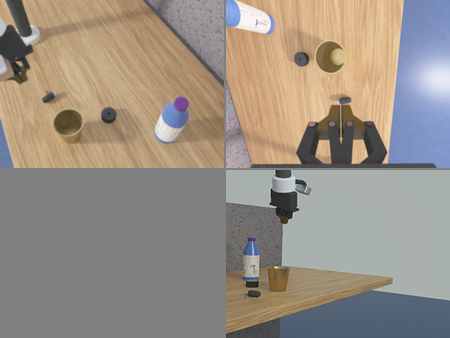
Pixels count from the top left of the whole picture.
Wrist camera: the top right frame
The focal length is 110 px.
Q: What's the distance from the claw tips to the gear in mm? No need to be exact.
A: 260
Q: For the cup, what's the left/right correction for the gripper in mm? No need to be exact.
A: left: 26
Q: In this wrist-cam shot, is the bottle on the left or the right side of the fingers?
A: left
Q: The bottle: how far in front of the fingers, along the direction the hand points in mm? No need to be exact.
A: 231
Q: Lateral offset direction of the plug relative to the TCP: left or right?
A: right
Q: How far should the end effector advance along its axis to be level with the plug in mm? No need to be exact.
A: 167
